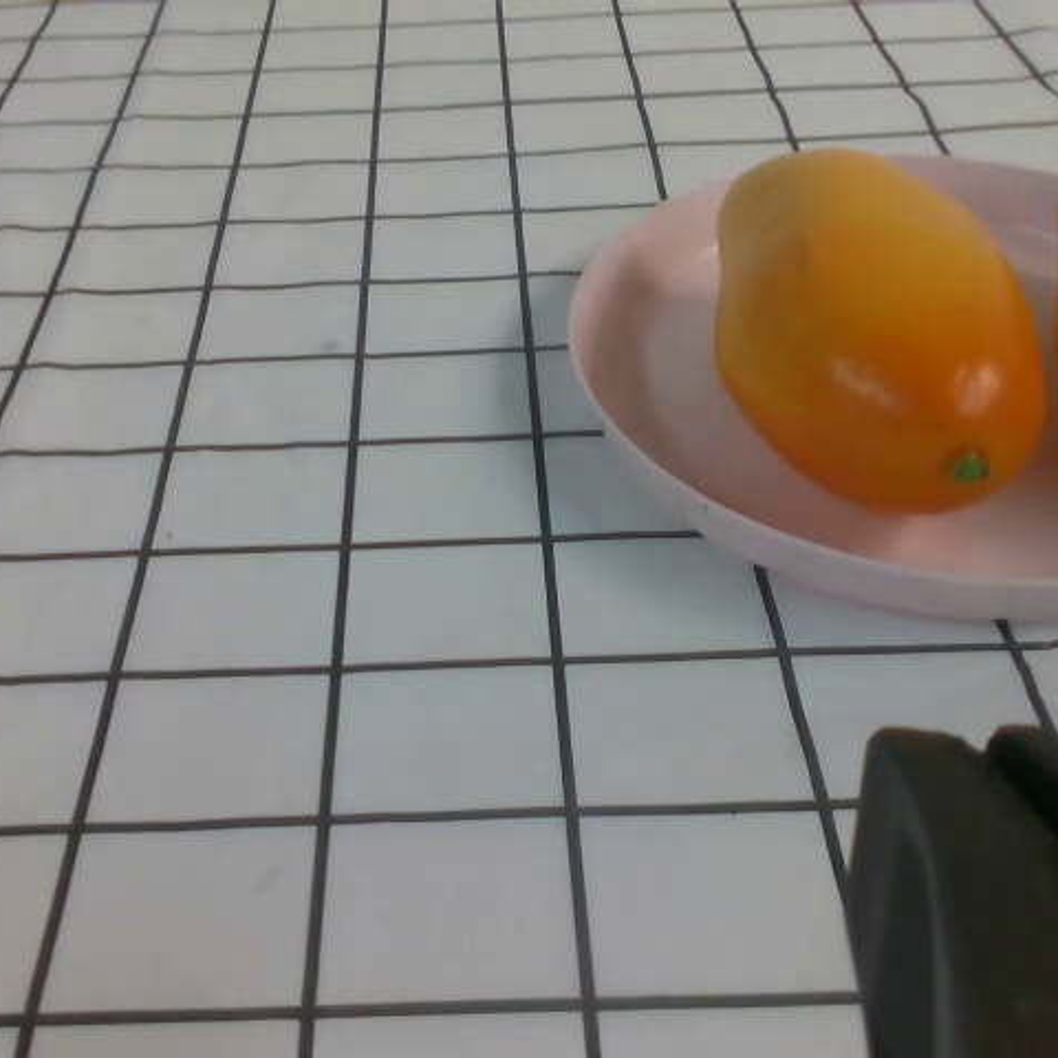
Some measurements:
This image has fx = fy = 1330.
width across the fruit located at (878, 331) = 2.8 in
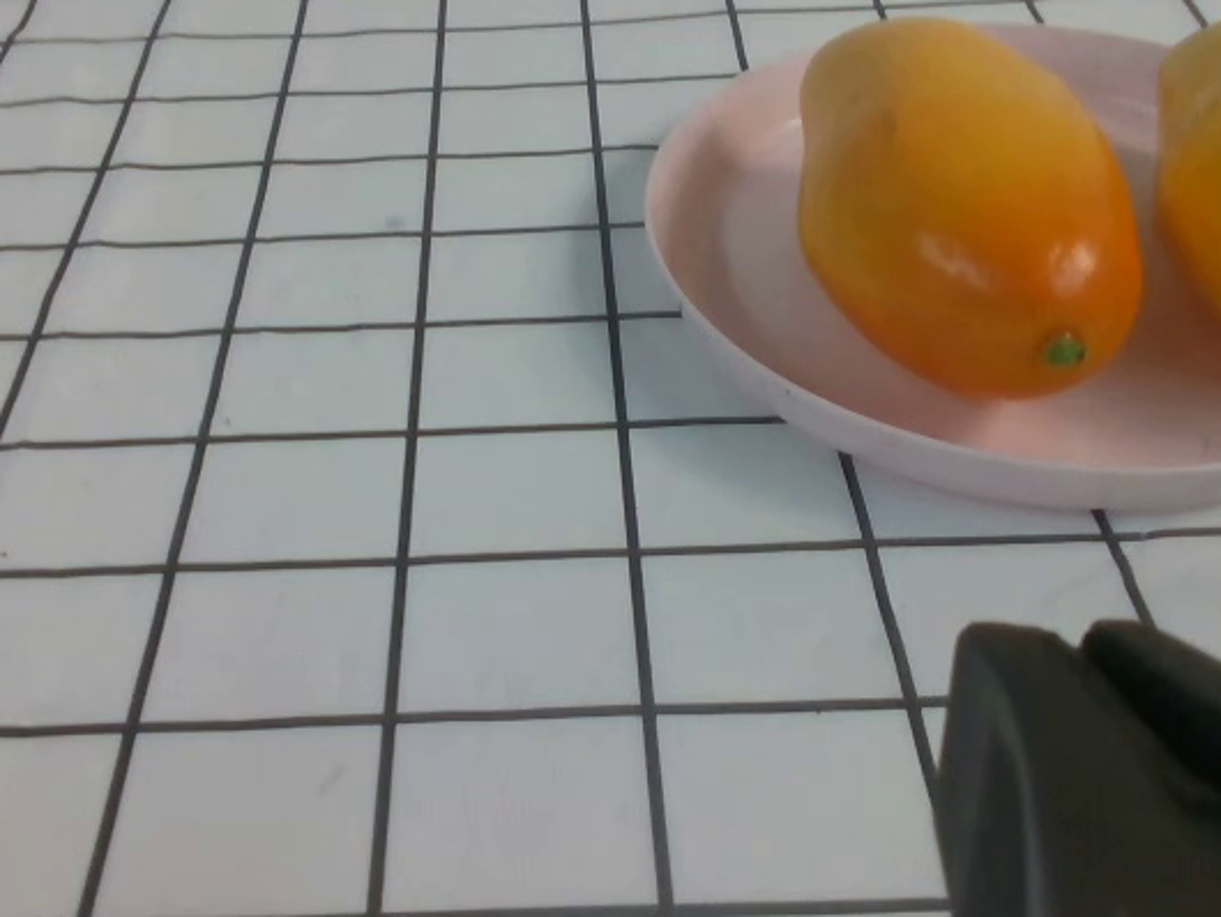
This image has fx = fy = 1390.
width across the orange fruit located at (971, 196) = 2.8 in
